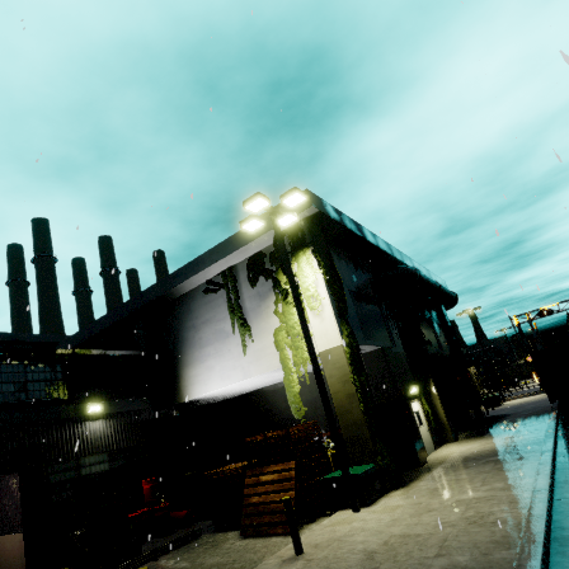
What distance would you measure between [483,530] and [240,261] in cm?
1291

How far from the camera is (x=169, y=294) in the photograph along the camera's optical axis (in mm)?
19007

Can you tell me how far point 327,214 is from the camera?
16.1 meters

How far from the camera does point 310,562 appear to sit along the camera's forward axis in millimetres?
7871

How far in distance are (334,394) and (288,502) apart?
556 cm

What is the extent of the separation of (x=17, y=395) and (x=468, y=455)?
17278 mm

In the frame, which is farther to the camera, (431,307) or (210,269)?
(431,307)

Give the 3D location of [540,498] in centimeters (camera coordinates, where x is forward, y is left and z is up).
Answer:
(883, -542, -460)

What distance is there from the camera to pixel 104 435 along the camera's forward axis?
50.4ft

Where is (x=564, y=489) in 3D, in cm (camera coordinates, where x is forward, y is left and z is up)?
(985, -657, -489)

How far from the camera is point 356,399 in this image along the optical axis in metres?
13.6

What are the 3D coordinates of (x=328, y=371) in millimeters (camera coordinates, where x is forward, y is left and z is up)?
(14253, -1478, -3100)

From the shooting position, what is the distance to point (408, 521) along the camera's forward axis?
364 inches

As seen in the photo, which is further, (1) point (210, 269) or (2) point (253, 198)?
(1) point (210, 269)

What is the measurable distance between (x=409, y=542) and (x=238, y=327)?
1098 cm

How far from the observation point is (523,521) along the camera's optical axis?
7.74 meters

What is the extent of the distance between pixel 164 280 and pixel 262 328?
5619 millimetres

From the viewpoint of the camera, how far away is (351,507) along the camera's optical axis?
11570mm

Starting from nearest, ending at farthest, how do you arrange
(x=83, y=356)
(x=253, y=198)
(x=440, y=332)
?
(x=253, y=198)
(x=83, y=356)
(x=440, y=332)

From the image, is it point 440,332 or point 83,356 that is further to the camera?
point 440,332

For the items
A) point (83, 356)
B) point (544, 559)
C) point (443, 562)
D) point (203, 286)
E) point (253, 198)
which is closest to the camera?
point (544, 559)

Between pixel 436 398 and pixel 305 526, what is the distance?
12.7 m

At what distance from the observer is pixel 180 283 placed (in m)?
18.3
